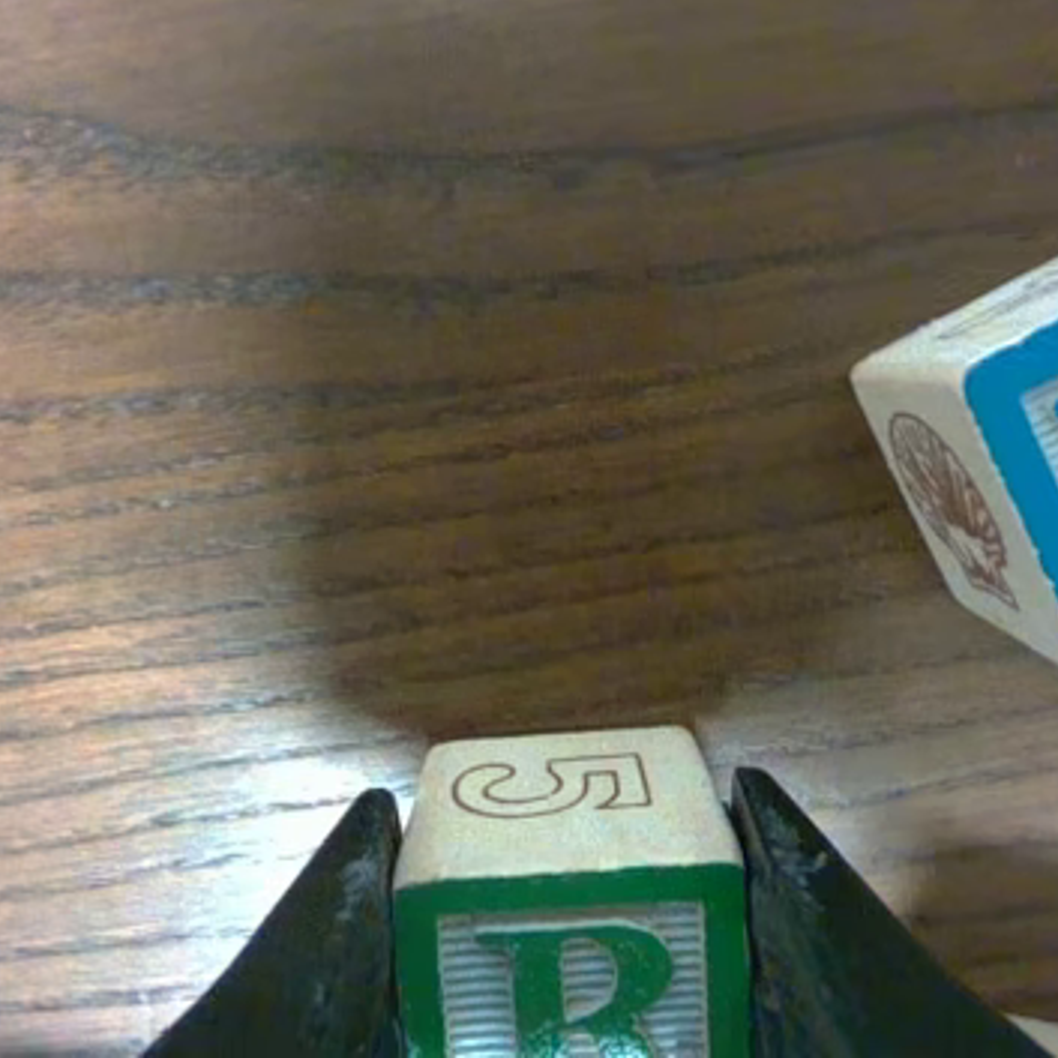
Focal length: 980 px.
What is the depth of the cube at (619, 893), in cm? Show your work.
True size ~ 2.9 cm
Endpoints: (394, 893), (744, 893)
Size in pixels = 744 - 394 = 350 px
Distance = focal length * true size / size in pixels = 980 * 2.9 / 350 = 8.1 cm
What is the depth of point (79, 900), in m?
0.115
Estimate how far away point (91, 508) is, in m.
0.109
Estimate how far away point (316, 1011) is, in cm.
6.2
